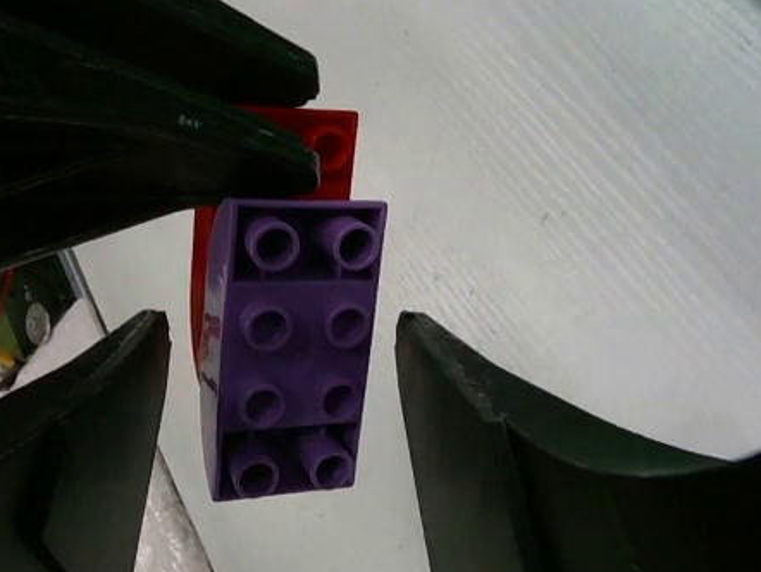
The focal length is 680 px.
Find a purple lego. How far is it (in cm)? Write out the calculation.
Location: (291, 279)
Endpoints: (271, 493), (300, 202)
Size in pixels = √((300 - 271)² + (493 - 202)²) = 292 px
Actual size ≈ 6.0 cm
Distance = focal length × actual size / size in pixels = 680 × 6.0 / 292 = 14.0 cm
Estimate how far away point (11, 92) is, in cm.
9.6
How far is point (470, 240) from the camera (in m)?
0.288
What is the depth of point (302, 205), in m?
0.129
